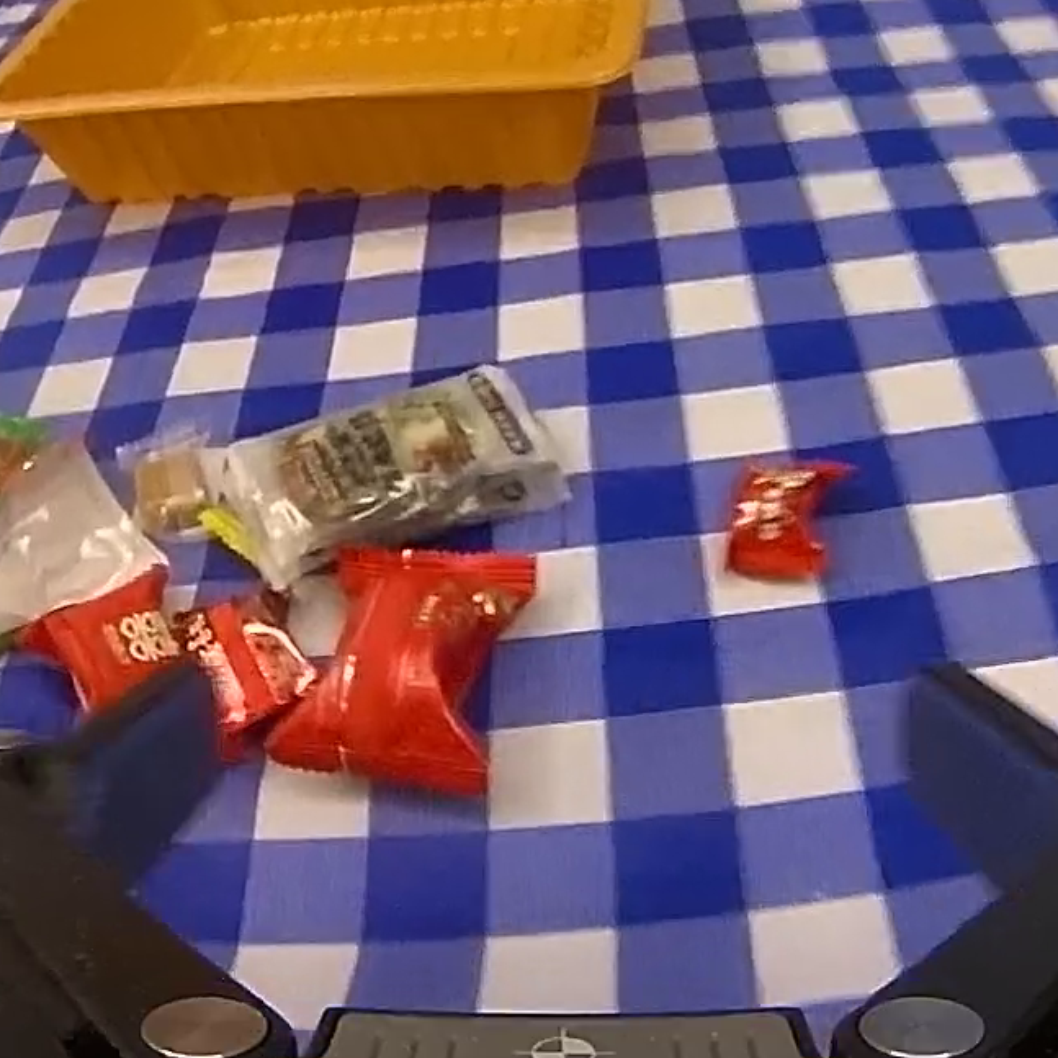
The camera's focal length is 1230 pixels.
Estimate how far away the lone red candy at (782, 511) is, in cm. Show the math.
Real size ≈ 3.2 cm
Edges: (765, 583), (795, 461)
Size in pixels = √((795 - 765)² + (583 - 461)²) = 126 px
Depth = focal length · real size / size in pixels = 1230 · 3.2 / 126 = 31.2 cm
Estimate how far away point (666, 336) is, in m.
0.39
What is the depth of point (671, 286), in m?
0.40
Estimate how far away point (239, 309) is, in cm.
42.8
